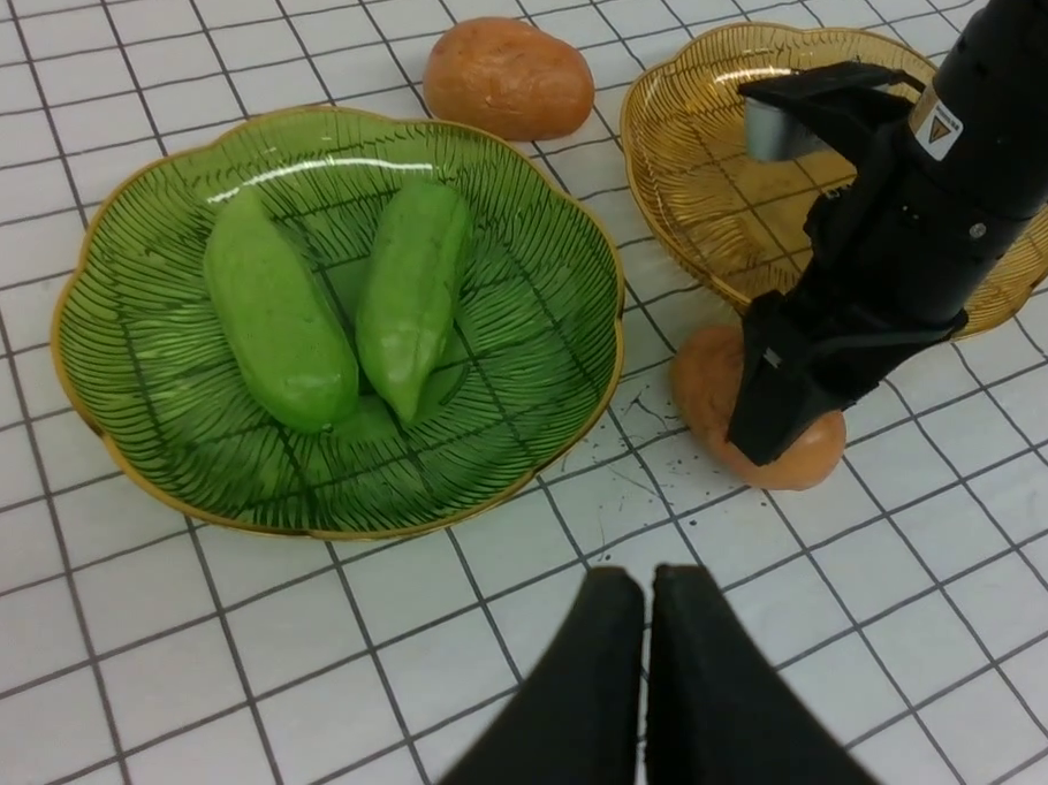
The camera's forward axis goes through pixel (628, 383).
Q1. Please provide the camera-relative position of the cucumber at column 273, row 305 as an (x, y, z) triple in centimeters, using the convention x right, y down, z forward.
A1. (-15.4, -3.4, 45.1)

